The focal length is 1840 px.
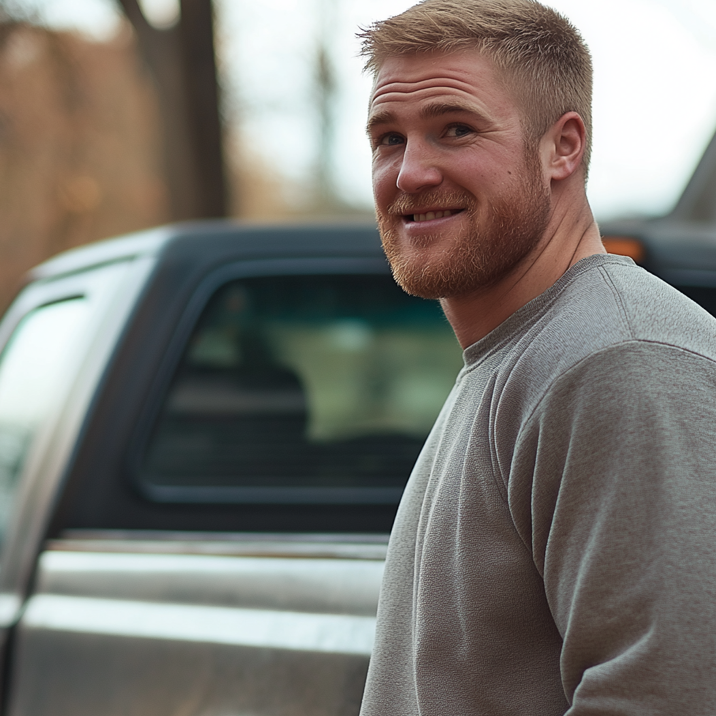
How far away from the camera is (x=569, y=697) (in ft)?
5.61

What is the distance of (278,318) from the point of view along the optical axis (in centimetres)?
405

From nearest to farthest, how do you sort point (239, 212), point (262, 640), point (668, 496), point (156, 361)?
point (668, 496) < point (262, 640) < point (156, 361) < point (239, 212)

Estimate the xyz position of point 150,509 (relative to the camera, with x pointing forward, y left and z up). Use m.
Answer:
(3.64, 0.41, -0.30)

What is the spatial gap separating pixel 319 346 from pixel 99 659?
4.10 feet

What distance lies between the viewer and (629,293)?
5.84 ft

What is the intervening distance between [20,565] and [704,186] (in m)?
22.4

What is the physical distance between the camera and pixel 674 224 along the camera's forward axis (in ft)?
85.2

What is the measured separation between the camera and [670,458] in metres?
1.64

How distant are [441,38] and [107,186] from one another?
22029 millimetres

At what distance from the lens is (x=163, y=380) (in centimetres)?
368

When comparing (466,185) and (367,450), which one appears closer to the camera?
(466,185)

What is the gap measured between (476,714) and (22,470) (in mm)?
2338

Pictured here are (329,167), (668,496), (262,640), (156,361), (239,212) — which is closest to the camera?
(668,496)

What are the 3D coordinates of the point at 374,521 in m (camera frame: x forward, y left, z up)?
(3.77, -0.03, -0.34)

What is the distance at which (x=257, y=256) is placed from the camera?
3.93 metres

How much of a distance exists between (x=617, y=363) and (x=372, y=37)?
19.3 inches

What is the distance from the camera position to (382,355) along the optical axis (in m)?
4.32

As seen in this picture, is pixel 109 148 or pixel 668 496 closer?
pixel 668 496

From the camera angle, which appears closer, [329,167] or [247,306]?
[247,306]

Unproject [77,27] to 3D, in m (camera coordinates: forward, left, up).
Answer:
(12.03, 1.83, 2.16)

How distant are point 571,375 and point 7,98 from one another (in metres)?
11.2

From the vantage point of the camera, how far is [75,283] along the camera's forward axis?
163 inches
